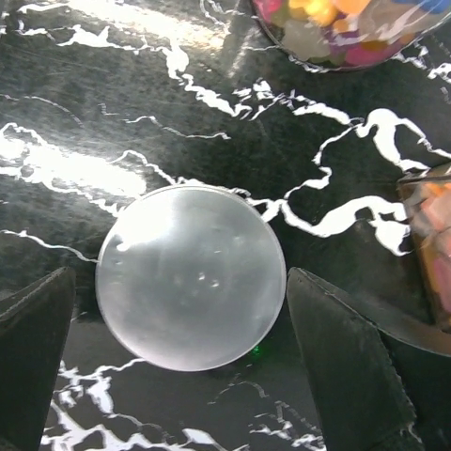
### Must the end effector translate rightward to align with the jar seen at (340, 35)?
yep

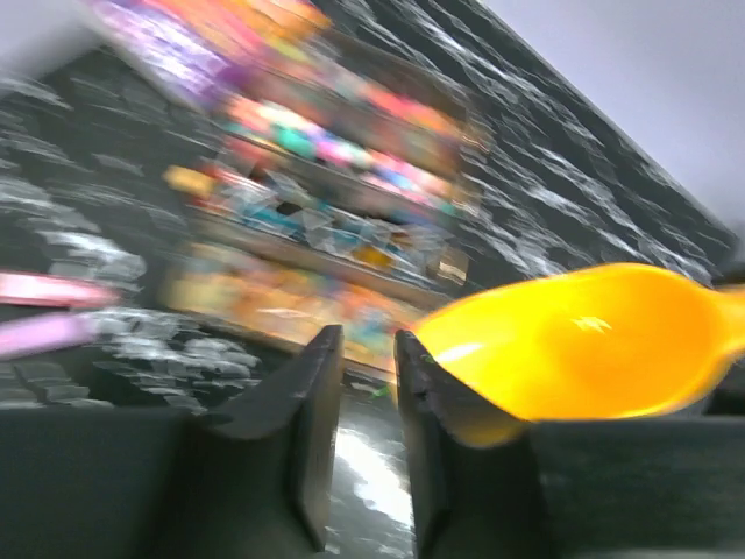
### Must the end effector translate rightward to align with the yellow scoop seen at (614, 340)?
yep

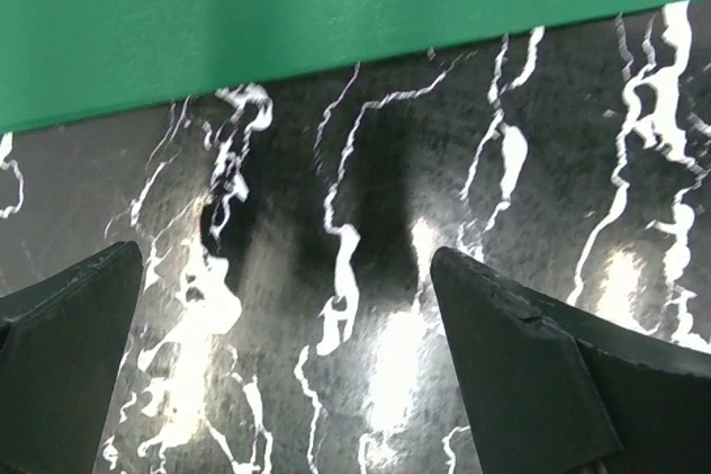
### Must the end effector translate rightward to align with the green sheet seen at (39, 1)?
nope

